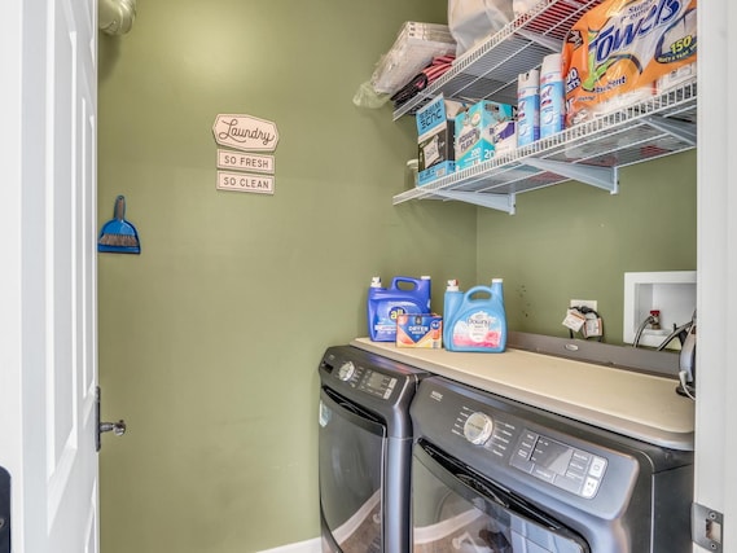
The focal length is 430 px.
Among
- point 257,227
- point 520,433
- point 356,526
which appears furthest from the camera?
point 257,227

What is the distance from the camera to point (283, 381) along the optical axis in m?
1.91

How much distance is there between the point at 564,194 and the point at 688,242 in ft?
1.74

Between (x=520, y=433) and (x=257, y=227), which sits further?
(x=257, y=227)

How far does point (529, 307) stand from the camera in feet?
6.31

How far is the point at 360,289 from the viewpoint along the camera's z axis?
207 centimetres

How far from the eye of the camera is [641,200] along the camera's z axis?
146cm

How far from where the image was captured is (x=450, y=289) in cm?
172

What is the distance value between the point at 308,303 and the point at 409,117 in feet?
3.49

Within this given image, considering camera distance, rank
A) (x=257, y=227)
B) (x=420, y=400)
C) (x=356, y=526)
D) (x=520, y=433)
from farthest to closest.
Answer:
(x=257, y=227)
(x=356, y=526)
(x=420, y=400)
(x=520, y=433)

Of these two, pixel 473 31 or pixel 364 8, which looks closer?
pixel 473 31

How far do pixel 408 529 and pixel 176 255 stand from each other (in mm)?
1310

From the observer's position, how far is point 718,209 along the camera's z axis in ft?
1.90

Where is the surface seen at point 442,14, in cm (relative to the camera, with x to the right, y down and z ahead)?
(39, -137, 226)

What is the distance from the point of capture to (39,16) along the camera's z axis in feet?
1.44

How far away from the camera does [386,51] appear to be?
2.12m

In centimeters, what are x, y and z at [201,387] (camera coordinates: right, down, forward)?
(-69, 46, 177)

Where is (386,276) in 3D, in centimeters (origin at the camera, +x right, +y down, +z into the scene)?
(9, 0, 213)

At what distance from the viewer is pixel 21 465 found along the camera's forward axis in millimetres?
398

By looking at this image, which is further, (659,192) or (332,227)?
(332,227)

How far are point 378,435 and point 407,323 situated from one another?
516 mm

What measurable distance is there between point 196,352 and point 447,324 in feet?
3.39

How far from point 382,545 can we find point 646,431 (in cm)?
92
